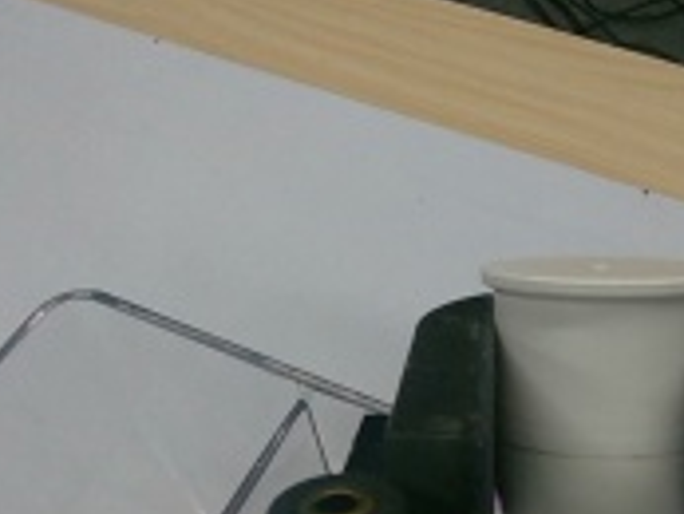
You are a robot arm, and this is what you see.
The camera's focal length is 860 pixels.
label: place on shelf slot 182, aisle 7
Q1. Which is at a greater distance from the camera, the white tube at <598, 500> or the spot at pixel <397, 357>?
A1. the spot at pixel <397, 357>

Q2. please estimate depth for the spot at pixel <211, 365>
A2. 141 mm

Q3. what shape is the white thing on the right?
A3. round, like a cylinder

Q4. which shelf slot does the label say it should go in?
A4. slot 182

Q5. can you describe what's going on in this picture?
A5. it's a close view of a pale grey surface with a light wood-coloured strip running across the top and some dark cables past it. at the bottom there's a bent shiny wire, a dark greenish-black object and a white cylinder with a wider rim.

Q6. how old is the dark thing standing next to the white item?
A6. i can't tell its age from a photo.

